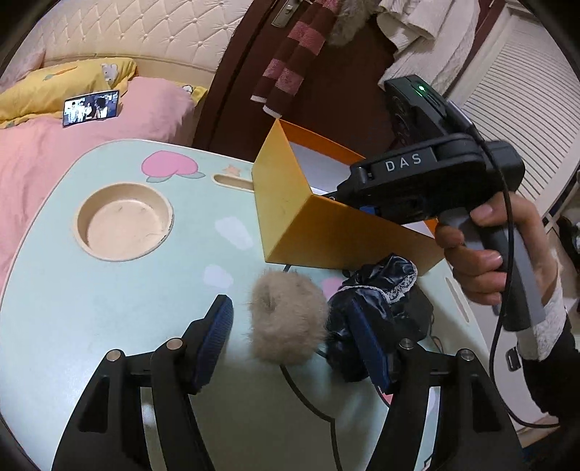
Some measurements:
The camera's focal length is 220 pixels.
Of the dark wooden door at pixel (232, 73) and pixel (279, 354), the camera is farther from the dark wooden door at pixel (232, 73).
Of the striped scarf at pixel (290, 57) and pixel (251, 422), the camera is farther from the striped scarf at pixel (290, 57).
Of pixel (355, 126) and the orange box at pixel (286, 202), the camera is farther from pixel (355, 126).
